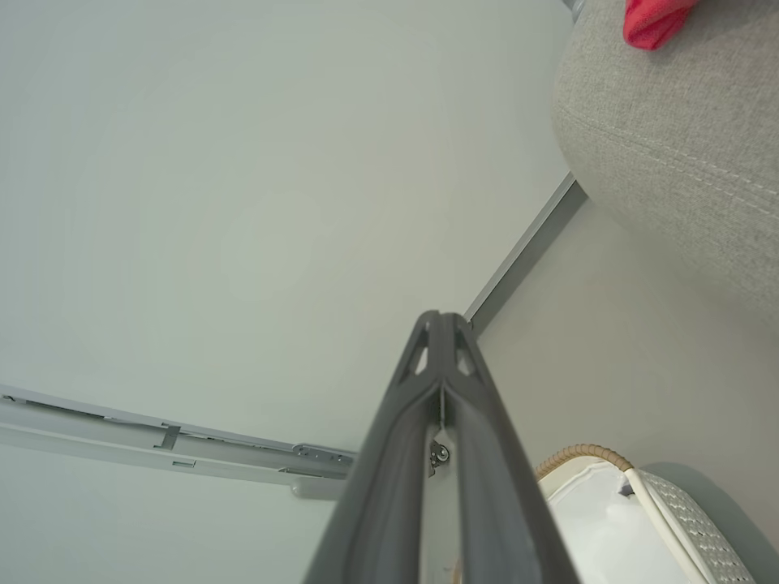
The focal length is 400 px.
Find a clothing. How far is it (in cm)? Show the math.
Location: (652, 23)
Opposite edges: (623, 25), (682, 25)
Size in pixels = 682 - 623 = 59 px
Real size: about 3.0 cm
Depth = focal length * real size / size in pixels = 400 * 3.0 / 59 = 20.3 cm
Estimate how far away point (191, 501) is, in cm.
65.0
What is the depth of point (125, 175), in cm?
52.3
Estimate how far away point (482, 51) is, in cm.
53.8
